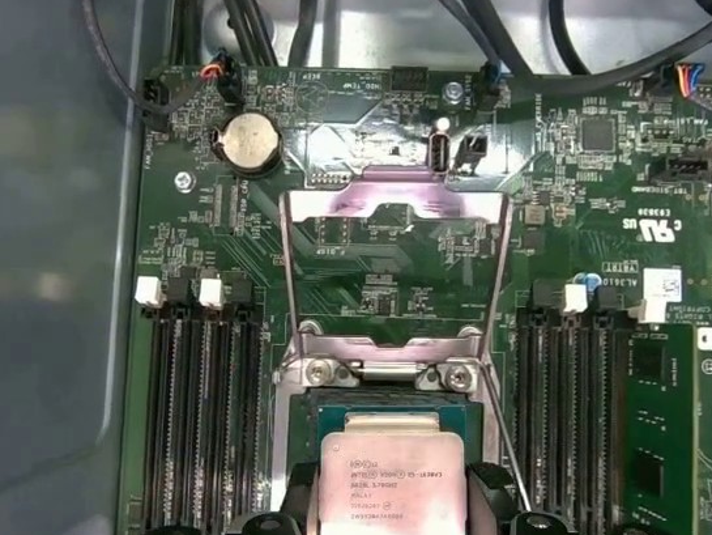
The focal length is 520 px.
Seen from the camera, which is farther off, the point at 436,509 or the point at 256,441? the point at 256,441
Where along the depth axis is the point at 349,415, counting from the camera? 15.7 cm
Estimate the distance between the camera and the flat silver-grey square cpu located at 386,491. 15.2 cm
